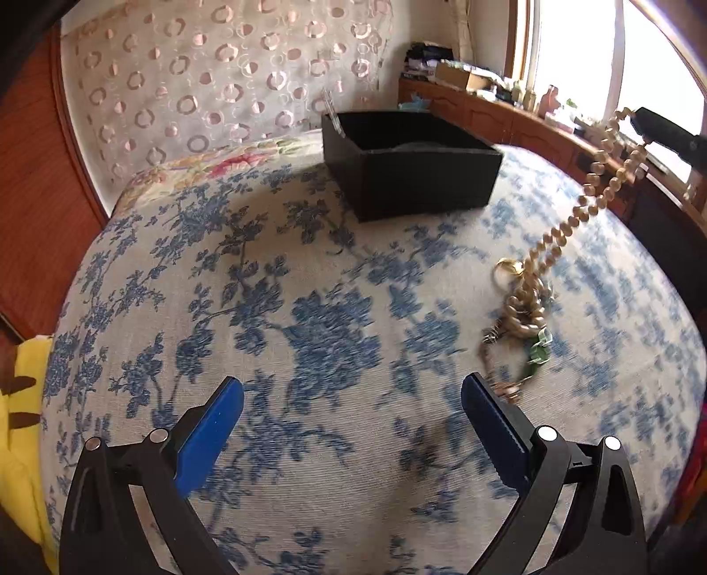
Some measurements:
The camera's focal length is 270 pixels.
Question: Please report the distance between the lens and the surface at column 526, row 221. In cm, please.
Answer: 20.9cm

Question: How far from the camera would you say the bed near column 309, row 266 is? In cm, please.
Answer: 17.0cm

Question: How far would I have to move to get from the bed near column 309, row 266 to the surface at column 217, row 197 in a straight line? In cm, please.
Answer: 14.8cm

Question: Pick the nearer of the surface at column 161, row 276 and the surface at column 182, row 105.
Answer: the surface at column 161, row 276

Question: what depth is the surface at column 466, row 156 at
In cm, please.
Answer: 16.9cm

